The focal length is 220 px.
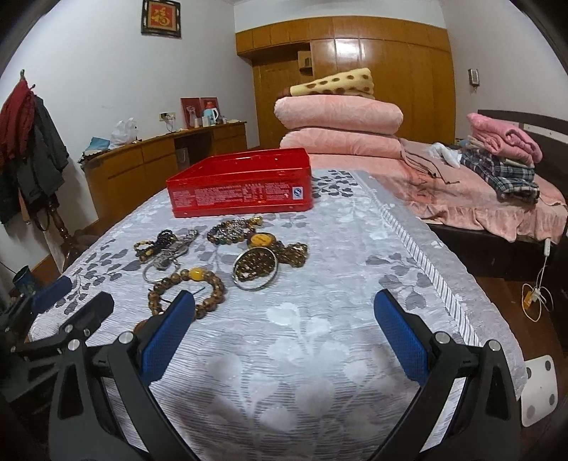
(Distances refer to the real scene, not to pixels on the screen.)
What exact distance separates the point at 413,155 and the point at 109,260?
3.711ft

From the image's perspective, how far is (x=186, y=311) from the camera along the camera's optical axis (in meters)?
0.096

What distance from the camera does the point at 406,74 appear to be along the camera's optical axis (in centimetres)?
223.5

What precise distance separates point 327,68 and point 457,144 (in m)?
2.199

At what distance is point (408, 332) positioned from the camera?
0.229 feet

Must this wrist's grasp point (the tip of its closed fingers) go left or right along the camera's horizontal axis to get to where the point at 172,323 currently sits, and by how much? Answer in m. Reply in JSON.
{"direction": "left", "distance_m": 0.050}

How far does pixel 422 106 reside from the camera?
7.871 ft

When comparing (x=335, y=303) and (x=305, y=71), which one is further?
(x=305, y=71)

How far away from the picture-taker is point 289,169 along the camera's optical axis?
305 millimetres

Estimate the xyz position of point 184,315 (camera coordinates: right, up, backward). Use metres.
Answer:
(-0.049, -0.040, -0.092)

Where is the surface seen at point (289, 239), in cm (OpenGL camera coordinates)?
(0.5, -0.9, -26.5)

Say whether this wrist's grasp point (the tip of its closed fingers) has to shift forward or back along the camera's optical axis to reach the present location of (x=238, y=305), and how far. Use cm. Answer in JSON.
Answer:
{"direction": "forward", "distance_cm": 4.6}

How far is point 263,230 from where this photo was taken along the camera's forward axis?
0.290 metres

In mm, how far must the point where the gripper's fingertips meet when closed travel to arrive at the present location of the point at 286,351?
44

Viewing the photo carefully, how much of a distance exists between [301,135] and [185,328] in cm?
107.9

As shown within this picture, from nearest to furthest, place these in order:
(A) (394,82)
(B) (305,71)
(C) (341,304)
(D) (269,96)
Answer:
(C) (341,304) < (A) (394,82) < (B) (305,71) < (D) (269,96)

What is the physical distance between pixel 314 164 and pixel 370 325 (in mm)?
842

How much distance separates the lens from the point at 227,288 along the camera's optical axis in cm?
19.6

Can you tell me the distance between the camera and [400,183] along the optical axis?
76.9cm

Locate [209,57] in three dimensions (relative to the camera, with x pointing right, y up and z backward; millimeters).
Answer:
(-1110, 2571, -2286)

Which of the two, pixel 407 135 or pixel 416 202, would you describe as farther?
pixel 407 135

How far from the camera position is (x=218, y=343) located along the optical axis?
0.456ft

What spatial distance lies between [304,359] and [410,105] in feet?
11.842

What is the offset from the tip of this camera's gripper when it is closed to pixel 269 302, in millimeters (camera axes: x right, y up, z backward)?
(-14, -22, -47)

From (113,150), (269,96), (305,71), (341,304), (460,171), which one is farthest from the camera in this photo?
(269,96)

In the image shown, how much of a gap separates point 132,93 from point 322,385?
2551 mm
